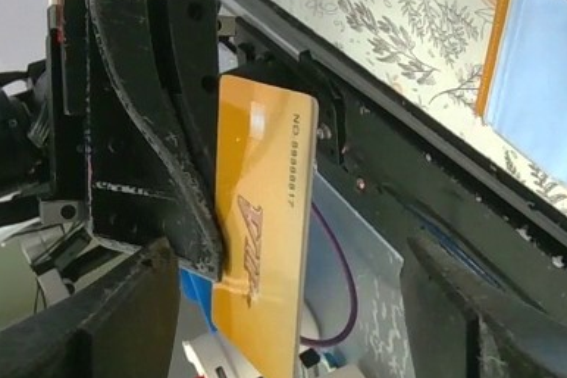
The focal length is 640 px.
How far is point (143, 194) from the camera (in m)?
0.237
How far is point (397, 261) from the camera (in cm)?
53.9
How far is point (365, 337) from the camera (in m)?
0.692
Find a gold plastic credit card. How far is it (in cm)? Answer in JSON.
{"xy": [268, 113], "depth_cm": 17.6}
